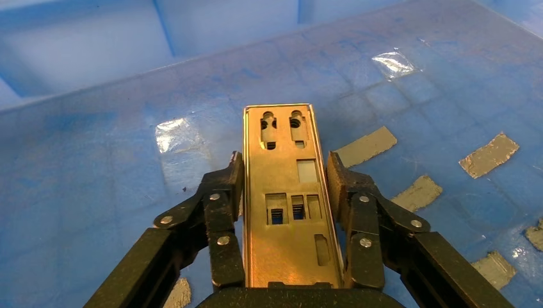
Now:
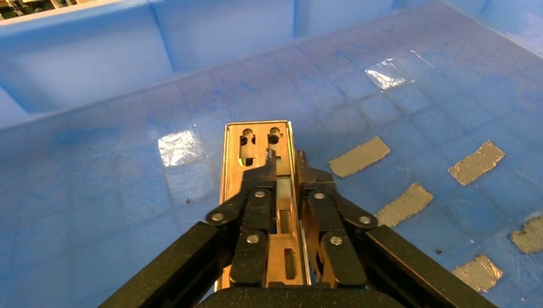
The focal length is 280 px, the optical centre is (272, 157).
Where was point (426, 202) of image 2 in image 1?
[435, 195]
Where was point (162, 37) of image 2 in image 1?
[161, 19]
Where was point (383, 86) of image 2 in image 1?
[391, 75]
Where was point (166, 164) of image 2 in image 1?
[162, 151]
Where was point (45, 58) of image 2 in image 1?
[37, 38]
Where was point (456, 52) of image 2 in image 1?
[468, 41]
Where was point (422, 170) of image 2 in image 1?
[431, 162]
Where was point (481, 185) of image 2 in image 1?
[494, 178]
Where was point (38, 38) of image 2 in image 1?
[29, 16]
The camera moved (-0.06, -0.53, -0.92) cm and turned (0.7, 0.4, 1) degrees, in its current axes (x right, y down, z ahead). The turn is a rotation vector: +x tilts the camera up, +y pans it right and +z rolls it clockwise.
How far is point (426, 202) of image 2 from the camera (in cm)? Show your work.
Same point in image 1: (435, 195)
Lens distortion: small
Without the rotation = (435, 195) rotated by (-0.7, -0.4, -1) degrees = (433, 195)
Shift in x = 433 - 426 = 7 px, too small to triangulate
Estimated depth ≈ 17.6 cm
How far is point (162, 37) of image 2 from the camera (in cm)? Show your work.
Same point in image 1: (161, 19)
Lens distortion: small
Without the rotation = (161, 19) rotated by (-0.7, -0.4, -1) degrees = (157, 25)
Shift in y = 25 - 37 = -12 px
Pixels from centre = 25 - 157 = -132 px
Depth = (focal length × move down - pixels from centre × move ahead) / shift = (280 × (-0.53) - (-132) × (-0.92)) / (-12) = (-148.4 - 121.44) / (-12) = -269.84 / (-12) = 22.5 cm
